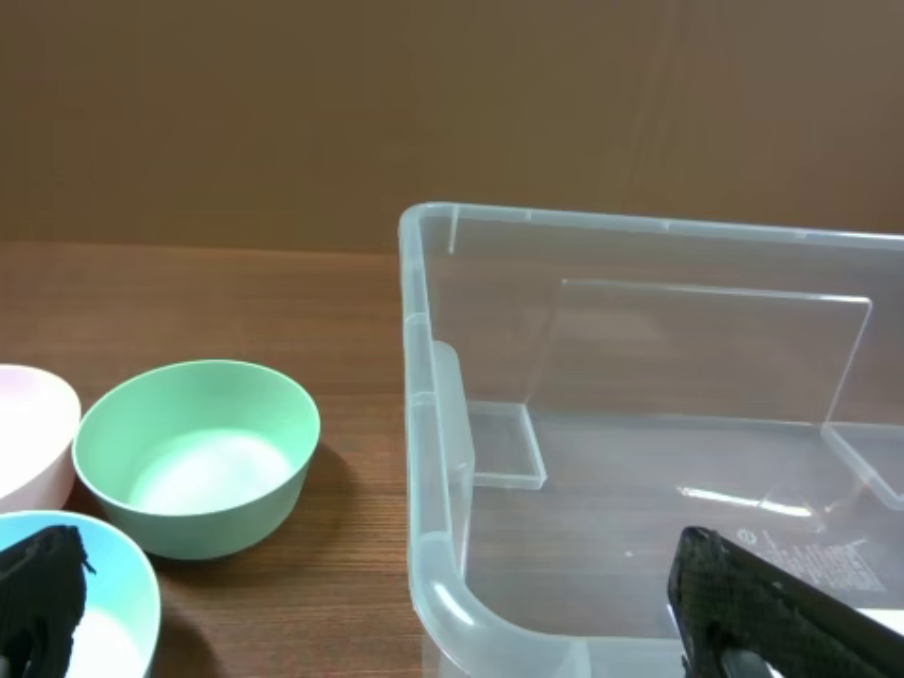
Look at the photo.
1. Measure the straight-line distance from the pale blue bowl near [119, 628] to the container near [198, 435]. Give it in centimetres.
roughly 12.5 centimetres
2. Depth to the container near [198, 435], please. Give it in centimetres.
Close to 36.1 centimetres.
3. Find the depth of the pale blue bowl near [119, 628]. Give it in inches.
Somewhere near 9.9 inches.
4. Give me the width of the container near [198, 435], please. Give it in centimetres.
About 11.4 centimetres, judging by the image.
